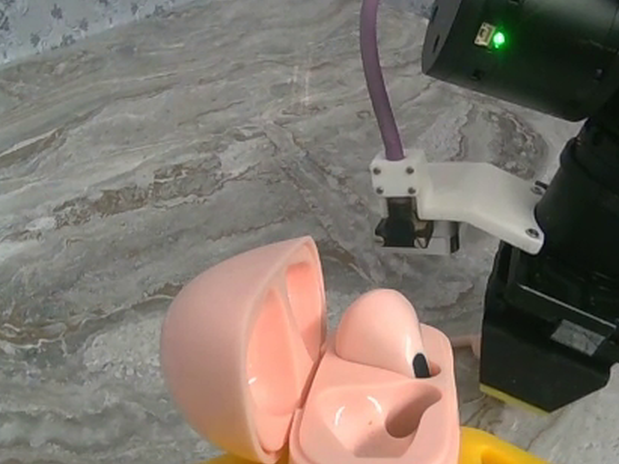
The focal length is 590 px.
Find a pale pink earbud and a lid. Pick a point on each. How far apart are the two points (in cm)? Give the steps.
Pale pink earbud: at (378, 330), depth: about 8.8 cm
Lid: at (244, 329), depth: about 7.1 cm
Offset in the image plane: about 1.7 cm
Depth offset = 8.8 - 7.1 = 1.7 cm
Distance = sqrt(offset in the image plane^2 + depth offset^2) = sqrt(1.7^2 + 1.7^2) = 2.4 cm
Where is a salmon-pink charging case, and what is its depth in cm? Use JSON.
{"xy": [359, 404], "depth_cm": 8.0}
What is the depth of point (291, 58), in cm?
57.1
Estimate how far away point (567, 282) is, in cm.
23.0
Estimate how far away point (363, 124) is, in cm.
49.9
